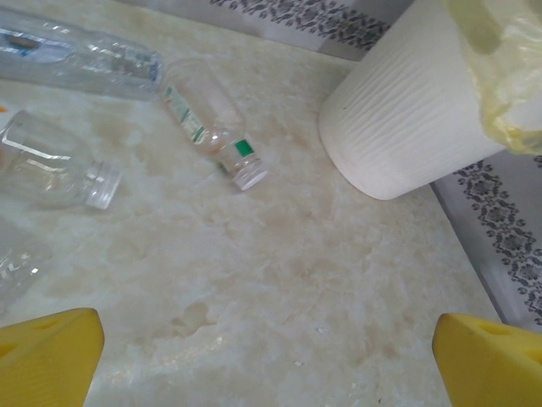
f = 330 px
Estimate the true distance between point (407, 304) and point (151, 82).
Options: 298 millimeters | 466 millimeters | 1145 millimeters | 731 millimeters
466 millimeters
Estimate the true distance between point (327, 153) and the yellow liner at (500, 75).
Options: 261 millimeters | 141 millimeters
261 millimeters
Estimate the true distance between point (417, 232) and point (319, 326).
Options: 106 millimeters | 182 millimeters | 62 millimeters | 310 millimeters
310 millimeters
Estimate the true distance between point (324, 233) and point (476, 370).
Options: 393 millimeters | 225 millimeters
393 millimeters
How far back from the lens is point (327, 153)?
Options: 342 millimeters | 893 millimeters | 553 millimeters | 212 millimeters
553 millimeters
